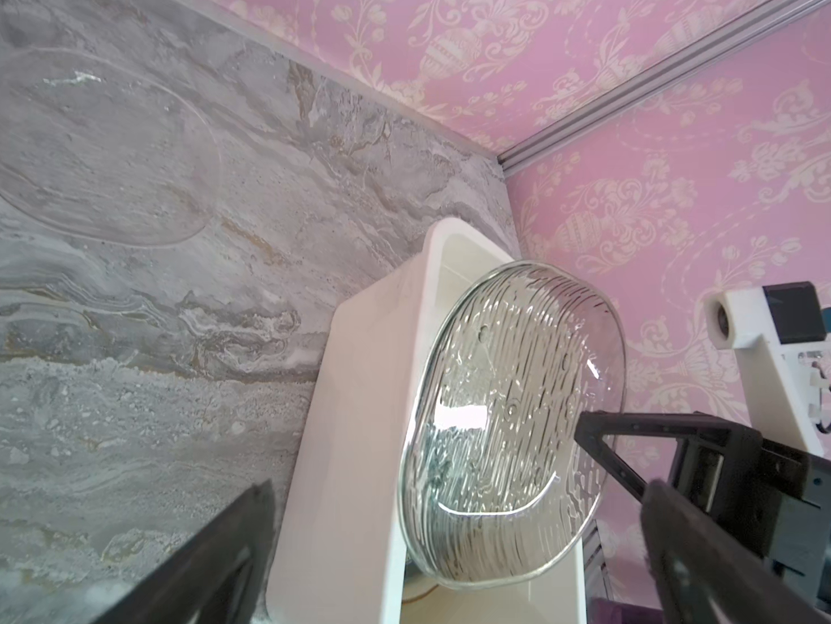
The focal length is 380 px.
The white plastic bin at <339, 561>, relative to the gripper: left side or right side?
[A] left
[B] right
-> A
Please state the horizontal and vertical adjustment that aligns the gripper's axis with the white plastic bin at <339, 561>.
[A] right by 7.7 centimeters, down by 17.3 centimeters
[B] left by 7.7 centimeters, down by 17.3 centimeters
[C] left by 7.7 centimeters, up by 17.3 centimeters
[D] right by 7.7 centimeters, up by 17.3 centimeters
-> B
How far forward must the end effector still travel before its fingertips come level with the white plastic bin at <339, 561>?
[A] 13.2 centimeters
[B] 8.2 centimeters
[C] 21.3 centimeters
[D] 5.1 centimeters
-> B
